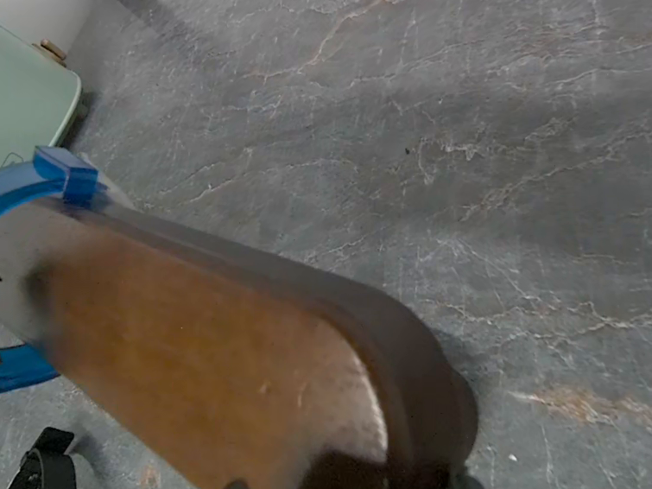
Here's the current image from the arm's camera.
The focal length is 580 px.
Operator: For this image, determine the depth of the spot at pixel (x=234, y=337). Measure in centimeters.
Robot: It's about 11.4 cm away.
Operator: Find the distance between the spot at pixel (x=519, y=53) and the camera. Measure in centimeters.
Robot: Roughly 29.6 cm from the viewpoint.
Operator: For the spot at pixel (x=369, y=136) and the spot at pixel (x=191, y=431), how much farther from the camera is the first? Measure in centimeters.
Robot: The spot at pixel (x=369, y=136) is farther by 21.8 cm.
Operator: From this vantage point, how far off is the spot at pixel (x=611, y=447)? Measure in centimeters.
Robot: Looks like 21.0 cm.
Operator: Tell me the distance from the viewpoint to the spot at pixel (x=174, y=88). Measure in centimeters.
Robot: 51.4 cm.
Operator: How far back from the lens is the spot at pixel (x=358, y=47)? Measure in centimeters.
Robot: 37.9 cm.
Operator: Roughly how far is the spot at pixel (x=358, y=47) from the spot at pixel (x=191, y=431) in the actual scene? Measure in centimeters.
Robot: 30.5 cm
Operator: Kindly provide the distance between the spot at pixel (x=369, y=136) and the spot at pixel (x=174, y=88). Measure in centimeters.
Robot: ~24.6 cm
